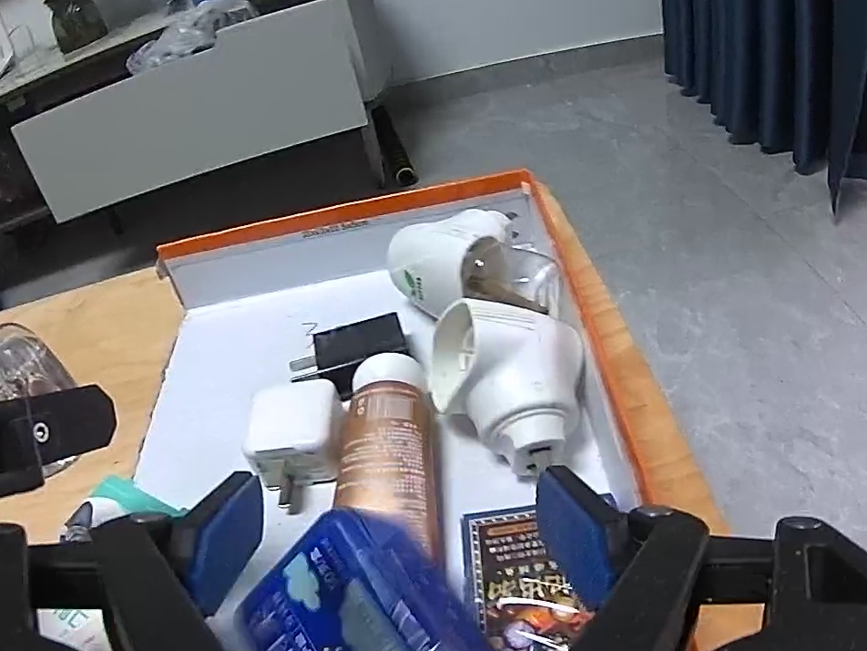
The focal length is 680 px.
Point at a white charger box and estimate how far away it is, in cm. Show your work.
Position in the image: (294, 422)
Edge pixels: (285, 508), (298, 382)
Size in the image = √((298 - 285)² + (508 - 382)²) = 127 px
Real size ≈ 5.4 cm
Distance = focal length · real size / size in the image = 680 · 5.4 / 127 = 28.9 cm
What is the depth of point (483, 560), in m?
0.22
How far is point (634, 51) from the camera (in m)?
1.54
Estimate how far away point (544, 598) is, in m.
0.20
